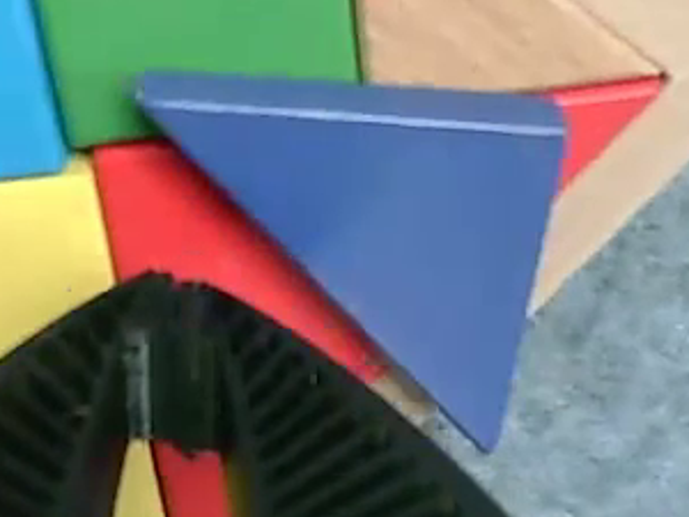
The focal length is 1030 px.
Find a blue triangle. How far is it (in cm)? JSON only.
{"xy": [409, 198], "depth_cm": 11.7}
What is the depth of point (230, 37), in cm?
11.7
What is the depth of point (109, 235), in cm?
12.8
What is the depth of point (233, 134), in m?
0.113
